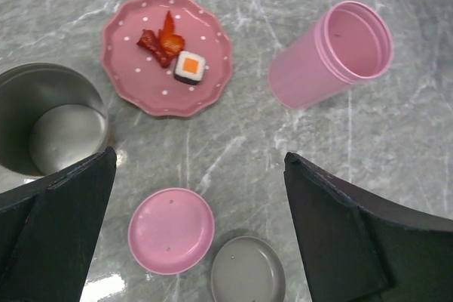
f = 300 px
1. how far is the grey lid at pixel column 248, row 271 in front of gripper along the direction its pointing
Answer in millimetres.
Still 23 millimetres.
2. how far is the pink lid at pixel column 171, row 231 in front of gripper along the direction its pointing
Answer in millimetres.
Still 60 millimetres.
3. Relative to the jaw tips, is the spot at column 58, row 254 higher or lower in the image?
In the image, the spot at column 58, row 254 appears lower than the jaw tips.
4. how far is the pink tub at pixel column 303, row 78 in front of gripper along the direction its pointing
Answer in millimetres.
Still 237 millimetres.
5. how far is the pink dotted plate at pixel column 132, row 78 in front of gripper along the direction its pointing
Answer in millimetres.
Still 239 millimetres.
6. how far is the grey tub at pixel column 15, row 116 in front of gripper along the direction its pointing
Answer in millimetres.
Still 124 millimetres.
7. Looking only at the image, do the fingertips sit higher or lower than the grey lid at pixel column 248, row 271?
The fingertips are higher in the image.
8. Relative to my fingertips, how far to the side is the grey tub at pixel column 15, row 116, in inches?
Around 8.2 inches left.
